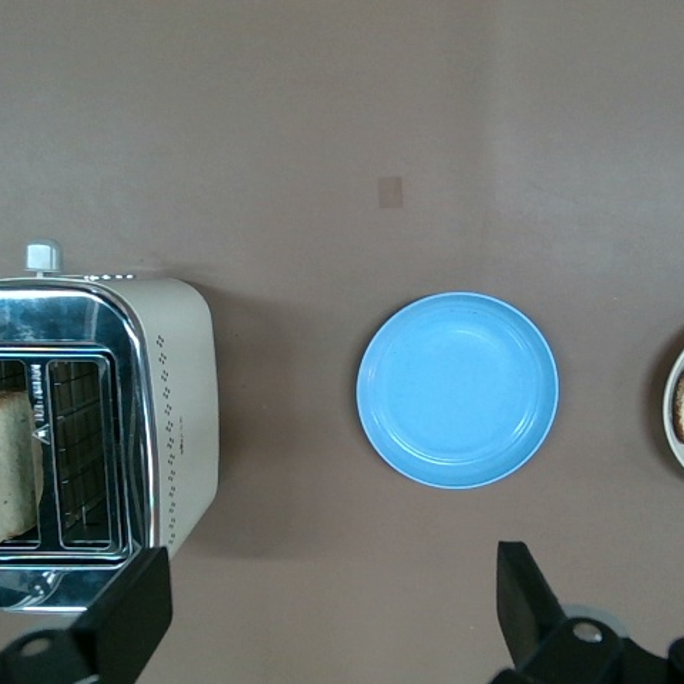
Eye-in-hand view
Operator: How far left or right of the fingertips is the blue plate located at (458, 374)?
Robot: 9.6 cm right
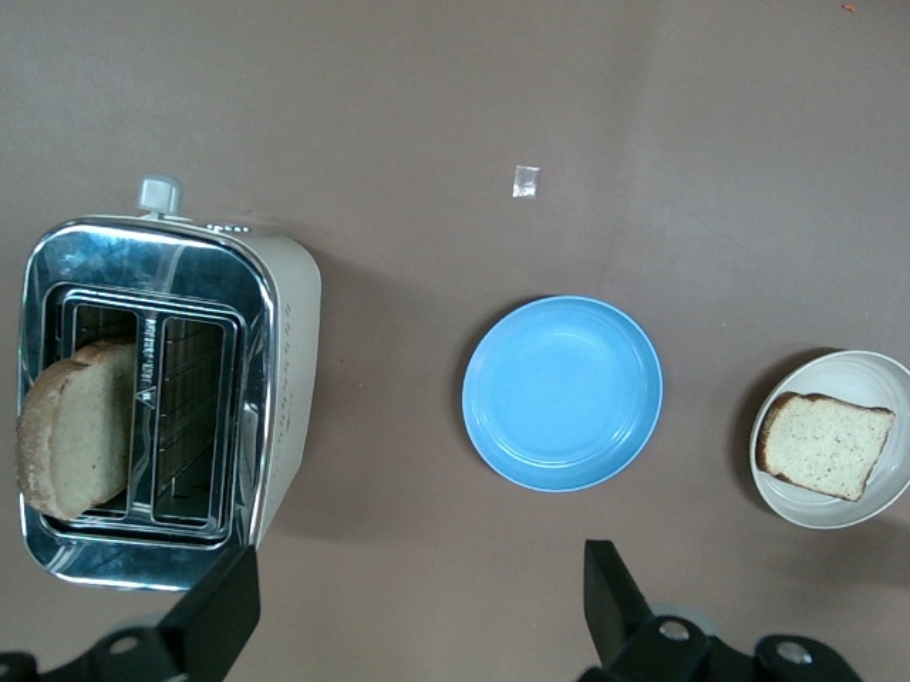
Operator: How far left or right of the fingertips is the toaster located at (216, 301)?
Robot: 13.7 cm left
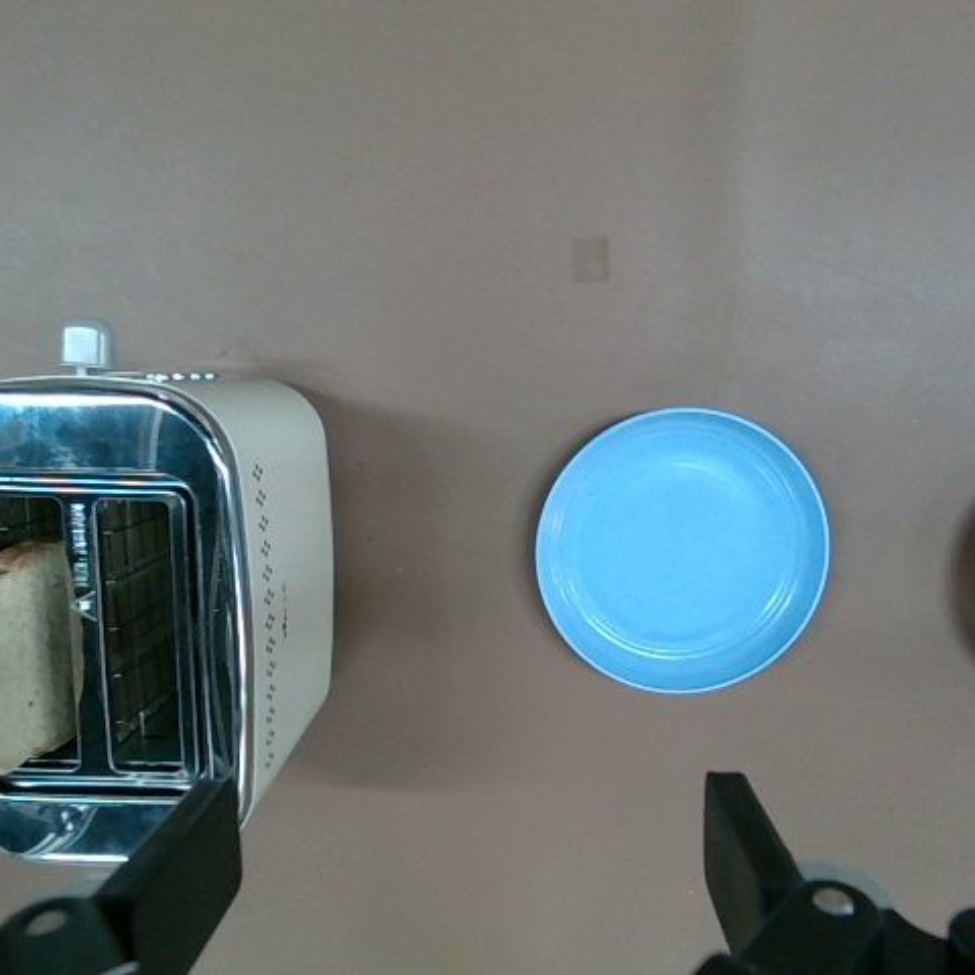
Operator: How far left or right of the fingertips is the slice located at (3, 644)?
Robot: 23.2 cm left
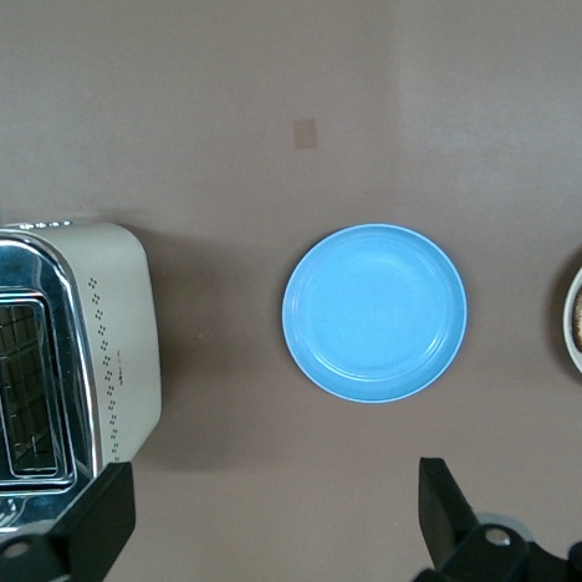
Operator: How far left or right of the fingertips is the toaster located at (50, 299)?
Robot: 18.2 cm left
